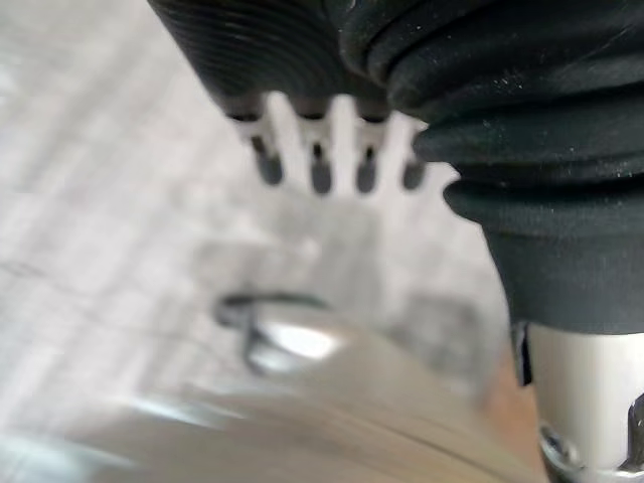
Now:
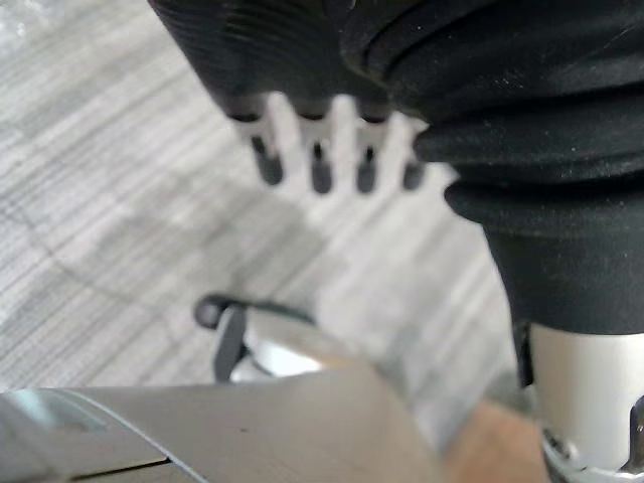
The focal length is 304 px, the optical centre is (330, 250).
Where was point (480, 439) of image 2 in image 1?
[510, 385]
